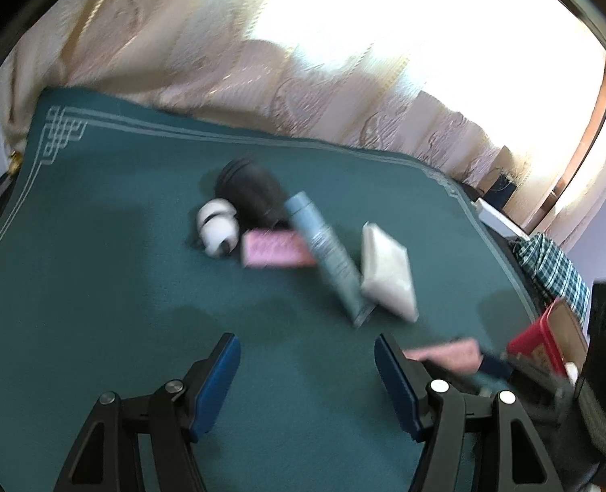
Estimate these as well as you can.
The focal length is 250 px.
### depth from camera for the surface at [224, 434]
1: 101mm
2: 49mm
1

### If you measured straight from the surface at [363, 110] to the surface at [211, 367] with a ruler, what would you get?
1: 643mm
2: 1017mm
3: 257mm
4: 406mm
4

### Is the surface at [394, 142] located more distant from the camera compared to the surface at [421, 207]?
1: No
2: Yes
2

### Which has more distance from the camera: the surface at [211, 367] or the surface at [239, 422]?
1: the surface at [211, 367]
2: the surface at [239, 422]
2

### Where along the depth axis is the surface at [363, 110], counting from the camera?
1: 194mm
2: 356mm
2

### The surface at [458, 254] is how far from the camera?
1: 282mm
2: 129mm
1

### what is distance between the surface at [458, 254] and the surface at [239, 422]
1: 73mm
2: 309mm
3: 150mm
2

